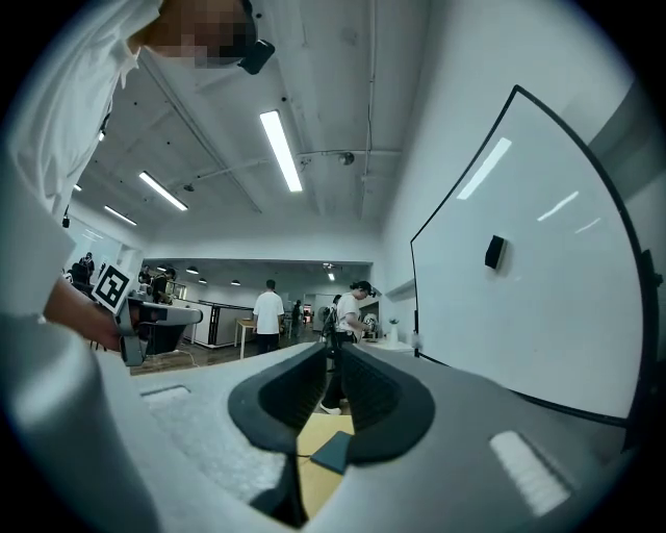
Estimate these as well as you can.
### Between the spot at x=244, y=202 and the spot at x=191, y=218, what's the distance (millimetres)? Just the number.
2304

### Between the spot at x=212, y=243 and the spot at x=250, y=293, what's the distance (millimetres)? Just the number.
1888

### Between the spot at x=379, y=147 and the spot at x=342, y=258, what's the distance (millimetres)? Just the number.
2118

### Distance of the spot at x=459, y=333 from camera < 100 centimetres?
Yes.

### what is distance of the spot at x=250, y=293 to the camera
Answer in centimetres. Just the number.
467.3

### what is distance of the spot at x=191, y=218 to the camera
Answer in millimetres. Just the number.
4082

